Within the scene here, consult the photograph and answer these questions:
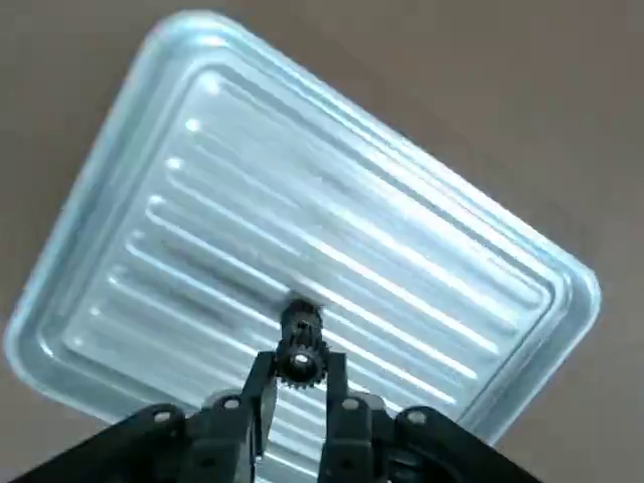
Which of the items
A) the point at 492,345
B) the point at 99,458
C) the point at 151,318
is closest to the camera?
the point at 99,458

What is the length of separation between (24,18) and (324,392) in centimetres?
22.2

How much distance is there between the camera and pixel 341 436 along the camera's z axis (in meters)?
0.09

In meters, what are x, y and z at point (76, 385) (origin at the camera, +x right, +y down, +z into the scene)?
(-0.125, 0.071, 0.197)

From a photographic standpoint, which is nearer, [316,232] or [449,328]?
[316,232]

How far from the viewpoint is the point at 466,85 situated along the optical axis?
183 mm

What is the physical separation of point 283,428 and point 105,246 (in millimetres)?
135

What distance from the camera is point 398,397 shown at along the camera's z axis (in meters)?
0.22

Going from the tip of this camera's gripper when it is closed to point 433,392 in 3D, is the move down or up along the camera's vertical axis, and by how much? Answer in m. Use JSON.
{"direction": "down", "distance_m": 0.033}

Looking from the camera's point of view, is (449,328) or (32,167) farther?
(449,328)

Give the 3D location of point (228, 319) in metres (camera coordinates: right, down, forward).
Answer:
(-0.048, 0.037, 0.200)

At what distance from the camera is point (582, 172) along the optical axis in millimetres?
199

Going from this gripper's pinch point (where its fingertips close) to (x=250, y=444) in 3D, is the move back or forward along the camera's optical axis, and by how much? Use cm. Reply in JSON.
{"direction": "back", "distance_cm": 5.1}

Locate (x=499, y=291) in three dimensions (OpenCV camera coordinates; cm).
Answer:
(9.4, 2.4, 20.9)

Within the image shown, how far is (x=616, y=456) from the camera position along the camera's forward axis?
0.25 meters

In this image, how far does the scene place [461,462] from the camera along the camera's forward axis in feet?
0.28

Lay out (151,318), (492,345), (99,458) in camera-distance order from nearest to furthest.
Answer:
(99,458) → (151,318) → (492,345)

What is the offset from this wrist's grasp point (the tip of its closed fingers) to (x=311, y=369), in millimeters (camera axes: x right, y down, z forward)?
(3, 1, 8)

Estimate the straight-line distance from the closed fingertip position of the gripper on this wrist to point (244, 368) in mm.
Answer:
63

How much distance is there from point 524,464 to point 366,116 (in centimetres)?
23.5

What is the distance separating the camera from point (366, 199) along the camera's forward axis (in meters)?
0.19

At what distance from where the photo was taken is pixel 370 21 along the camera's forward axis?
17.3cm

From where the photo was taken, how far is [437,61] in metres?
0.18

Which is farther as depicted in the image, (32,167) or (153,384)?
(153,384)

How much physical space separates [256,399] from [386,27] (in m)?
0.16

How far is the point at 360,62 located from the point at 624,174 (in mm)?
148

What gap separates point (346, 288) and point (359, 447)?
0.391 feet
